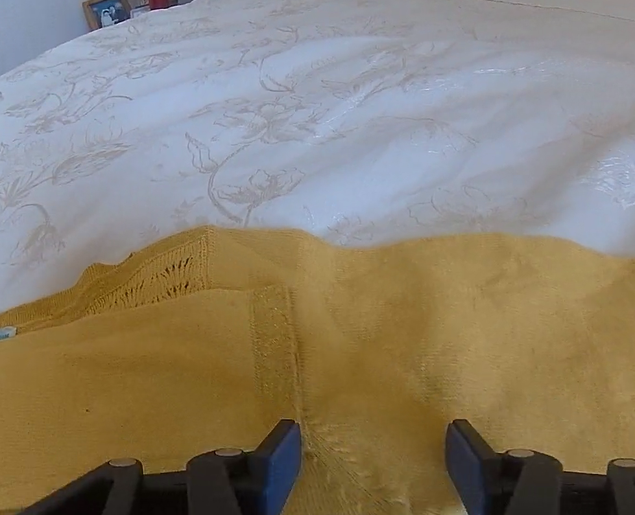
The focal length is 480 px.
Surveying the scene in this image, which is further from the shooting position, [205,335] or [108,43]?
[108,43]

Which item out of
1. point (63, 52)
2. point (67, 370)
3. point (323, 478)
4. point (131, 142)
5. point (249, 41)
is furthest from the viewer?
point (63, 52)

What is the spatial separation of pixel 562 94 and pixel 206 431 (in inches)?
14.91

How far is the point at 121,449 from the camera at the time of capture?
0.525ft

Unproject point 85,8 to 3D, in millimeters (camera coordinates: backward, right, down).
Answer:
(-1361, -807, -867)

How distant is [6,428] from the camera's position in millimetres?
173

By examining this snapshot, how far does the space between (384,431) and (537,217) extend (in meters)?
0.157

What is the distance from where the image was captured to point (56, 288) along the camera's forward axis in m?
0.250

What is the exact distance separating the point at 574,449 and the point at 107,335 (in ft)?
0.664

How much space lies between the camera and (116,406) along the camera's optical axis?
0.177 metres

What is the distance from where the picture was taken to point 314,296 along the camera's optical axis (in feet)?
0.708

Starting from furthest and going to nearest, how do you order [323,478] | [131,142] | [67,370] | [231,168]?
[131,142] > [231,168] > [67,370] > [323,478]

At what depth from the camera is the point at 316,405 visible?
16.9 cm

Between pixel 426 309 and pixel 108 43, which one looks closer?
pixel 426 309

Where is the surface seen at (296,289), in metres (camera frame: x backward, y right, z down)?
(-0.220, -0.010, 0.014)

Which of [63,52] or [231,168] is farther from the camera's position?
[63,52]

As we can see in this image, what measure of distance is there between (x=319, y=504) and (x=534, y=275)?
0.142m

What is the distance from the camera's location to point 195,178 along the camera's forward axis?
0.312 metres

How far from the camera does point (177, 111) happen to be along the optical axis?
39.9 cm

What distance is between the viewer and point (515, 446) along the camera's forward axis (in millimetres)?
145

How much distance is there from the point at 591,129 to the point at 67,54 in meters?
0.750

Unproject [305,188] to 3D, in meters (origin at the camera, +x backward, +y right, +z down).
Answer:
(-0.290, -0.008, -0.041)

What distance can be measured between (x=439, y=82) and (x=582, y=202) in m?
0.179
